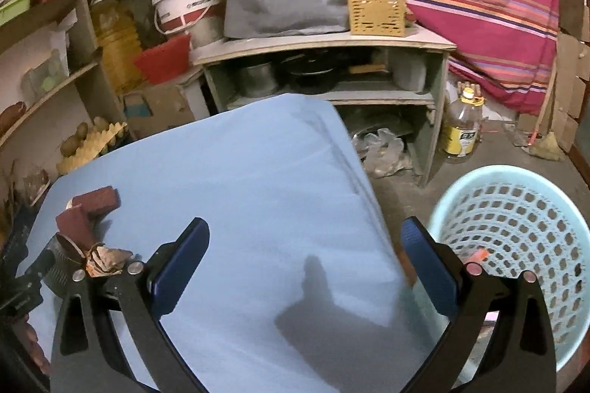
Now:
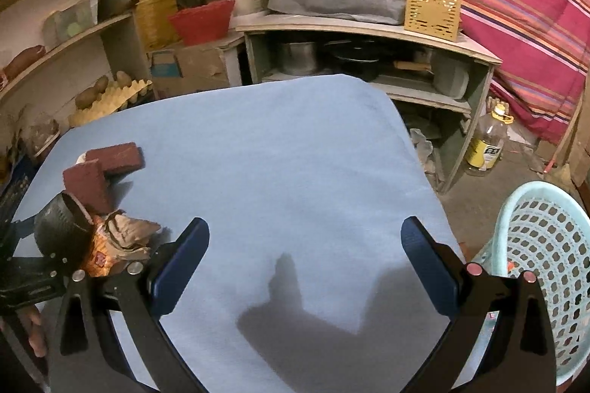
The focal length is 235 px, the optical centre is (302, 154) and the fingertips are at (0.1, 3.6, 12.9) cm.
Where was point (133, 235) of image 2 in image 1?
[110, 261]
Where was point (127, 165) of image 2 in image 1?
[106, 206]
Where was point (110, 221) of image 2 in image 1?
[93, 252]
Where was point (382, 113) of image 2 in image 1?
[323, 125]
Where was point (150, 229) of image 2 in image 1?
[123, 255]
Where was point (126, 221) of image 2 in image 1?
[105, 251]
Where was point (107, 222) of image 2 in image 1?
[91, 253]
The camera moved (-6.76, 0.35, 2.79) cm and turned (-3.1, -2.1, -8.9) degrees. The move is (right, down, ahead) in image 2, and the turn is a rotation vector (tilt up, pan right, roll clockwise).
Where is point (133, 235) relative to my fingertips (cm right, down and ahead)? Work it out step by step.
Same point in image 1: (110, 261)
Lens distortion: too large to triangulate
Depth ≈ 14.5 cm
Right of the camera ≈ -13.7 cm
Down from the camera ≈ 6.5 cm
Offset = (right, down, depth) - fingertips = (-13.7, 6.5, 14.5) - (0.1, 3.6, 12.9) = (-13.8, 2.9, 1.6) cm
Is that point where the fingertips would close? no
